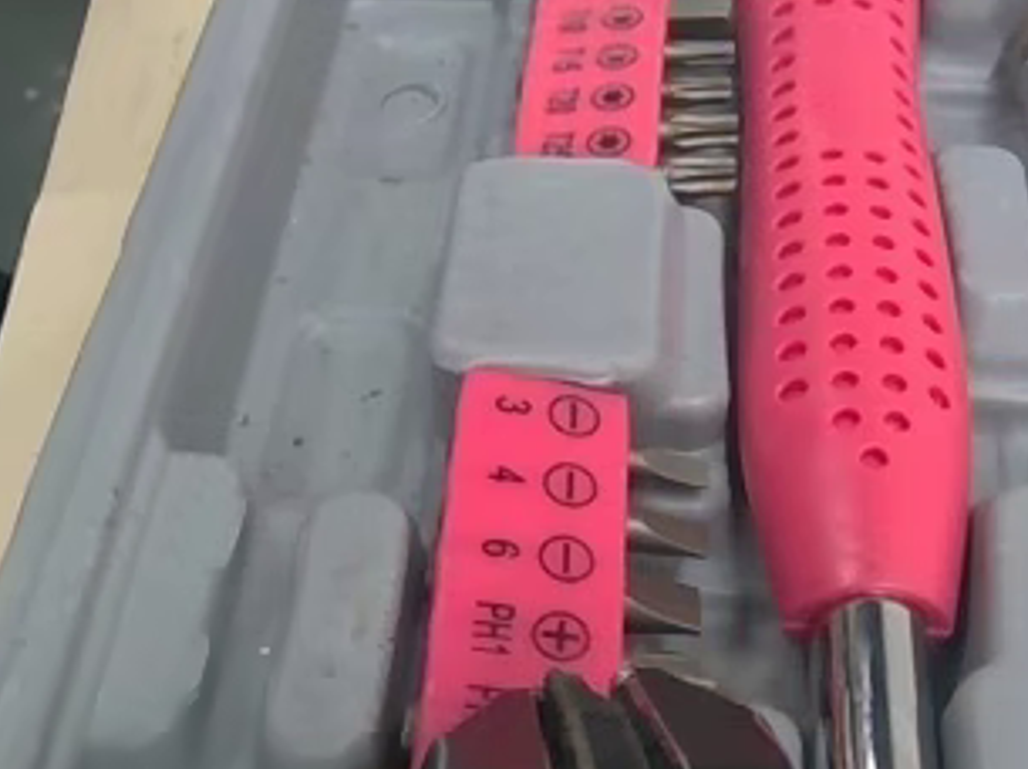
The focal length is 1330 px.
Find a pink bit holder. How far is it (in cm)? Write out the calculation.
Location: (510, 554)
Edge pixels: (435, 563), (626, 584)
Size in pixels = √((626 - 435)² + (584 - 563)²) = 192 px
True size ≈ 1.6 cm
Depth = focal length · true size / size in pixels = 1330 · 1.6 / 192 = 11.1 cm
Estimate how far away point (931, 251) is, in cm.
13.2
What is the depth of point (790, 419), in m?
0.119
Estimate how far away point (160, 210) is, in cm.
13.4
